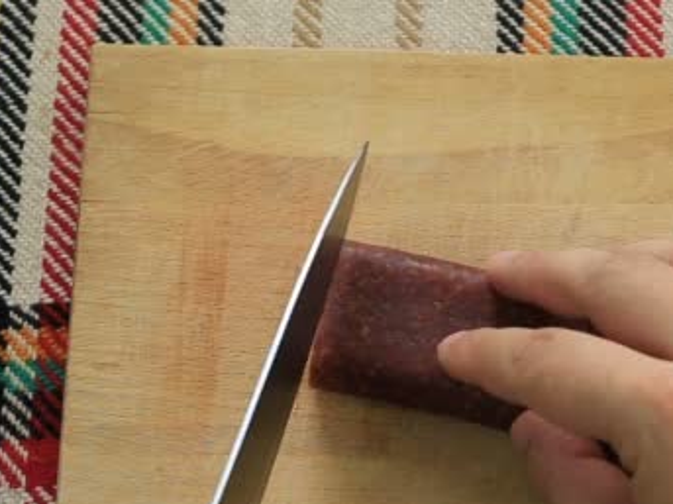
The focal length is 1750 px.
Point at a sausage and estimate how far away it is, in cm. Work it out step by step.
Position in the image: (411, 330)
Opposite edges: (322, 316), (585, 328)
Size in the image = sqrt((585 - 322)**2 + (328 - 316)**2) = 263 px
Actual size ~ 7.8 cm
Depth = focal length * actual size / size in the image = 1750 * 7.8 / 263 = 51.9 cm
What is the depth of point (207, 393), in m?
0.525
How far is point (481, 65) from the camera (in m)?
0.553
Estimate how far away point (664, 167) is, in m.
0.552
